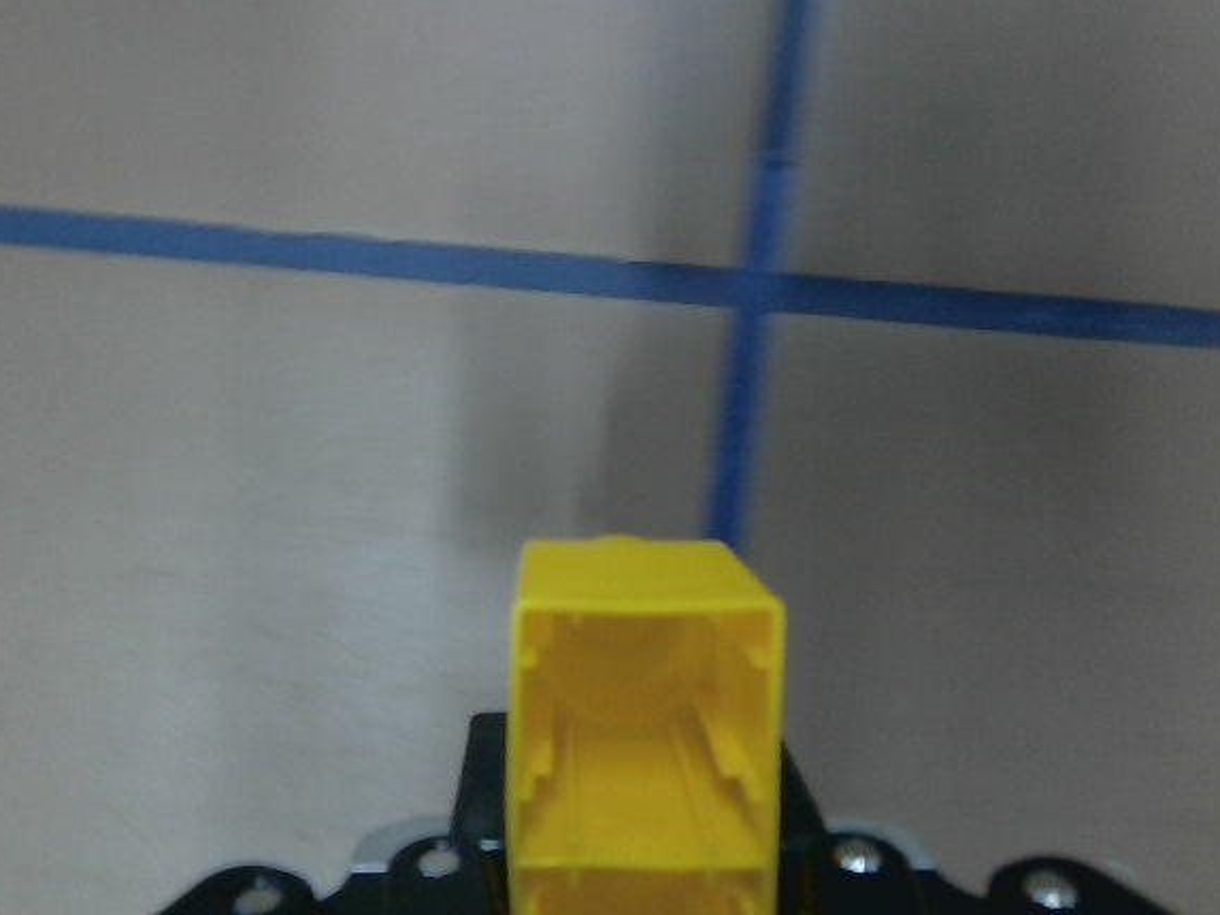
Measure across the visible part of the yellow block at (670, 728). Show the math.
Physical size: about 4.2 cm
Endpoints: (506, 723), (779, 732)
Apparent size = sqrt((779 - 506)^2 + (732 - 723)^2) = 273 px
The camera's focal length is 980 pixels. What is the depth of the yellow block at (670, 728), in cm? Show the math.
Distance from the camera = focal length * physical size / apparent size = 980 * 4.2 / 273 = 15.1 cm
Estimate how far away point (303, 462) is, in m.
0.257
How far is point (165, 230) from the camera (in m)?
0.256
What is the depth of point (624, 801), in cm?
13.6
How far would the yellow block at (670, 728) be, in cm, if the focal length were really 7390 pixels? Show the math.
Distance from the camera = focal length * physical size / apparent size = 7390 * 4.2 / 273 = 113.7 cm
